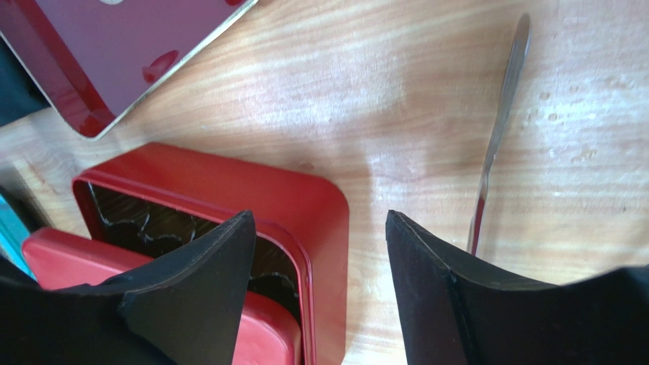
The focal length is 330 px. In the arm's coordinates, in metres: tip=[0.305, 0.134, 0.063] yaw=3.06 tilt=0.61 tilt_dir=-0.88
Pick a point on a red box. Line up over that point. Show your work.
Red box: pixel (304, 205)
Going straight down, the gripper lands at: (357, 176)
Offset right in the picture ~ -0.018 m
Offset up in the picture ~ -0.006 m
Picture right, in the arm's axes = (cos(yaw), sin(yaw)) = (cos(3.06), sin(3.06)) = (-0.997, 0.082)
Picture up, in the arm's axes = (-sin(yaw), cos(yaw)) = (-0.082, -0.997)
Move = offset right * picture right + offset up * picture up = -0.018 * (-0.997, 0.082) + (-0.006) * (-0.082, -0.997) = (0.018, 0.005) m
Goal = tip + move = (0.305, 0.134) + (0.018, 0.005) = (0.323, 0.139) m
Length of the move = sqrt(0.018**2 + 0.005**2) = 0.019 m
Lined up to begin with (within 0.02 m)? 0.019 < 0.02, so yes
